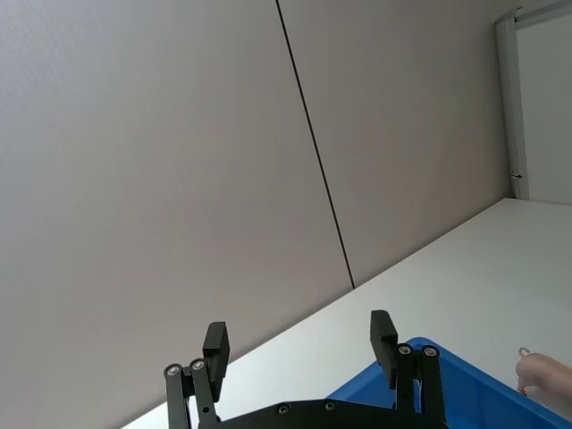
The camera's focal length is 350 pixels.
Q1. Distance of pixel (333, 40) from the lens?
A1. 52.2 centimeters or so.

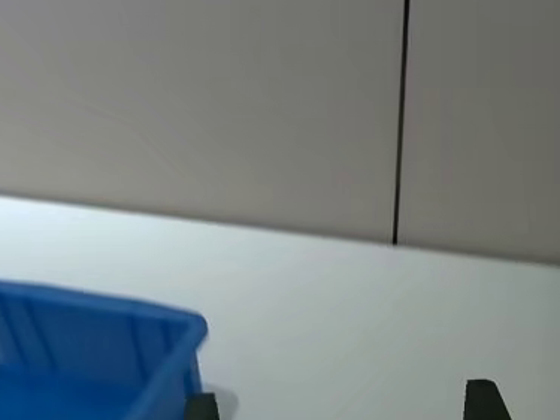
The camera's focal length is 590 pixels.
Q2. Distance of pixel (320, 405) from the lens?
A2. 37.6 centimeters or so.

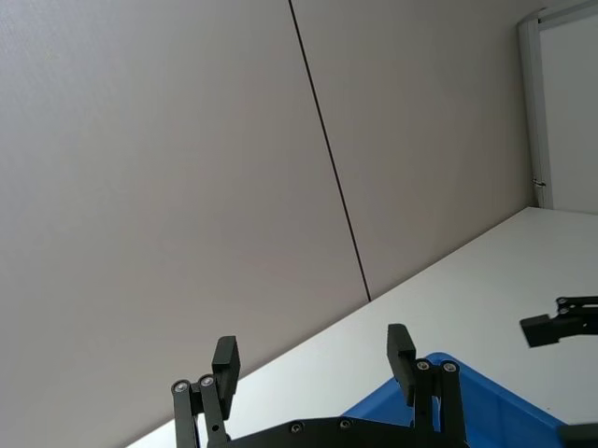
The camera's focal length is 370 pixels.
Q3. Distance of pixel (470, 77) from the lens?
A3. 63.2 centimeters or so.

